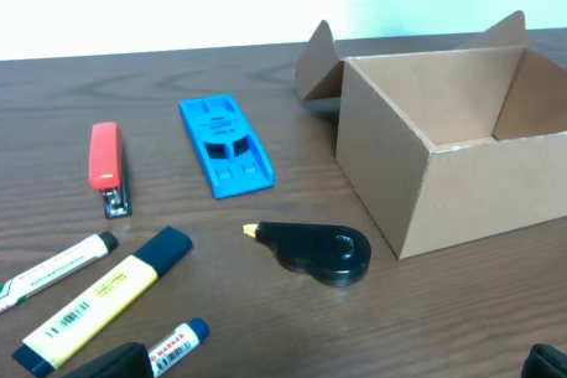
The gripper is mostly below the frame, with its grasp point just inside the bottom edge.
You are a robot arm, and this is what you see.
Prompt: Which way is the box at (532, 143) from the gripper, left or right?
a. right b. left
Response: a.

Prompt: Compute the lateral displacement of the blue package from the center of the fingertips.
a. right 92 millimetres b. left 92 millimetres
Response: b.

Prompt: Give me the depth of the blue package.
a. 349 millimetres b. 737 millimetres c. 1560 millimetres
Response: a.

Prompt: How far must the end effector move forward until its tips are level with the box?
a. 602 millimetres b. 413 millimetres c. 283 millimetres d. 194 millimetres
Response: d.

